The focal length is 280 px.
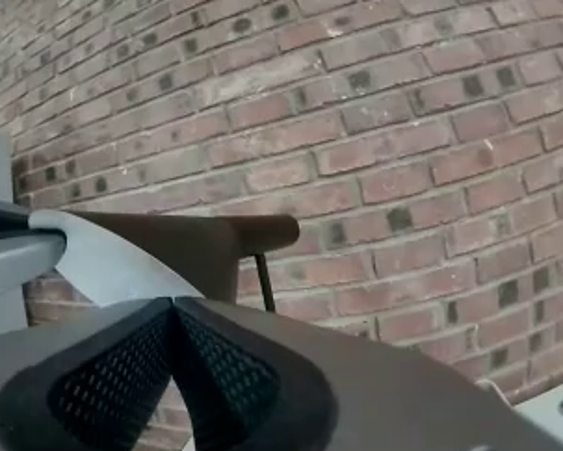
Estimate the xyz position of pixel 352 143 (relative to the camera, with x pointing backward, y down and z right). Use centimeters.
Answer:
(-46.6, -12.9, 12.0)

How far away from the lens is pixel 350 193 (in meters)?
0.476

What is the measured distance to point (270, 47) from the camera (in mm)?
451

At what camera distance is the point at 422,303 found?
19.18 inches

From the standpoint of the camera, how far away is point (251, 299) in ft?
1.667

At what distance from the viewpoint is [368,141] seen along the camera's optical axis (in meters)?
0.464

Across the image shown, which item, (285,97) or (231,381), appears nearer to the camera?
(231,381)

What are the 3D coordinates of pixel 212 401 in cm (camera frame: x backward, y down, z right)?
(-9.4, 6.3, -2.0)

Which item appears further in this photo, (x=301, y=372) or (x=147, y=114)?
(x=147, y=114)

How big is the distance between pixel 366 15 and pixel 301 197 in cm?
34.8

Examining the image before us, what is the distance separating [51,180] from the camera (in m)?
0.512

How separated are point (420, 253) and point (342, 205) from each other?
151 mm

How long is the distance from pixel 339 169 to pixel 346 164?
0.050ft

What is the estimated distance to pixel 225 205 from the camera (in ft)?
1.614

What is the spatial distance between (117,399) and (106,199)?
1.774 feet

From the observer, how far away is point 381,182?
0.470 m

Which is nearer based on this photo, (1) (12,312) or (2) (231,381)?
(2) (231,381)

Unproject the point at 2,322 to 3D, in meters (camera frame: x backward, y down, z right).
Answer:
(-0.414, 0.254, -0.557)

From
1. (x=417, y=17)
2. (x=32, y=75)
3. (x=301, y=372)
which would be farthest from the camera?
(x=32, y=75)

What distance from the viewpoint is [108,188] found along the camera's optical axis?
1.655ft

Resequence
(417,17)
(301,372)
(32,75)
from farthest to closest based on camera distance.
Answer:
(32,75)
(417,17)
(301,372)

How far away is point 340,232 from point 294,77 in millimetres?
274

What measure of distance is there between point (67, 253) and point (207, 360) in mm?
127
